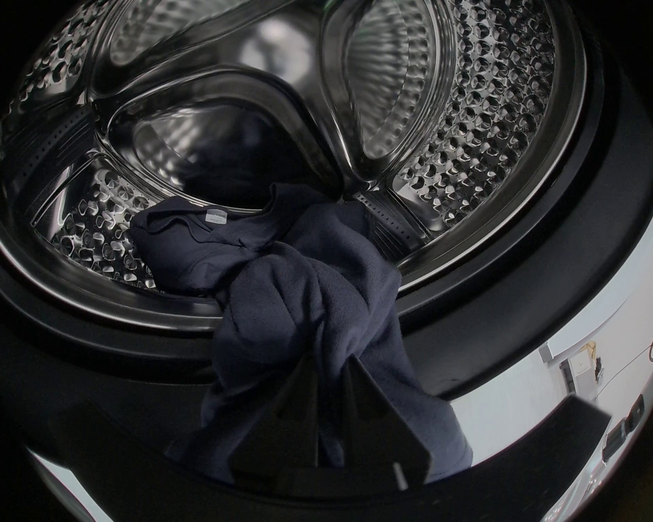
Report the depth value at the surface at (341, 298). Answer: 7.1 cm
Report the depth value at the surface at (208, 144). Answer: 17.1 cm
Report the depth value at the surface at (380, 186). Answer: 29.7 cm
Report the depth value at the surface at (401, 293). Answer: 11.0 cm
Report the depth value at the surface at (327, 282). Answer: 7.6 cm
